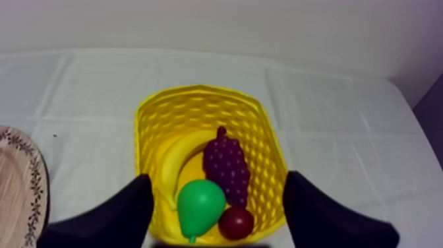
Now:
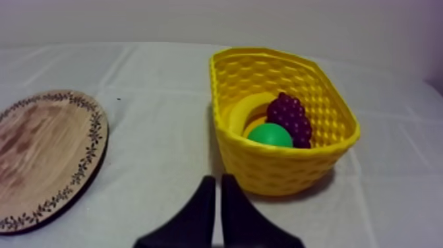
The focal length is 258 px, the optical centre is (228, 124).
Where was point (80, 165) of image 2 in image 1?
[29, 224]
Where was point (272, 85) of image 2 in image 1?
[211, 118]
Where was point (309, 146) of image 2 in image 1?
[246, 196]
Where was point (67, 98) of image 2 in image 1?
[6, 138]
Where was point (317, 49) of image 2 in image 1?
[270, 50]
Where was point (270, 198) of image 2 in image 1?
out of view
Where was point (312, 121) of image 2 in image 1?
[252, 165]
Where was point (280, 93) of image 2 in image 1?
[219, 130]
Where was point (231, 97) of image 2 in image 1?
[165, 133]
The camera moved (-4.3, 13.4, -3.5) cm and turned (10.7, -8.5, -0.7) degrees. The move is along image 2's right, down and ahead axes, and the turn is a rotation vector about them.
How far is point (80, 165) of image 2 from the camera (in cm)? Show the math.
In image 1: (29, 224)
Lens distortion: too large to triangulate
Depth ≈ 30.8 cm
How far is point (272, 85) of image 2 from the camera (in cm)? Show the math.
In image 1: (211, 118)
Lens distortion: small
With the camera's turn undone = (211, 118) rotated by (-10.7, 8.5, 0.7) degrees = (249, 167)
Shift in y = 167 - 85 = 82 px
Pixels from centre = 167 - 124 = 43 px
Depth = (focal length * move down - pixels from centre * move ahead) / shift = (258 * 13.4 - 43 * (-3.5)) / 82 = (3457.2 - (-150.5)) / 82 = 3607.7 / 82 = 44.0 cm
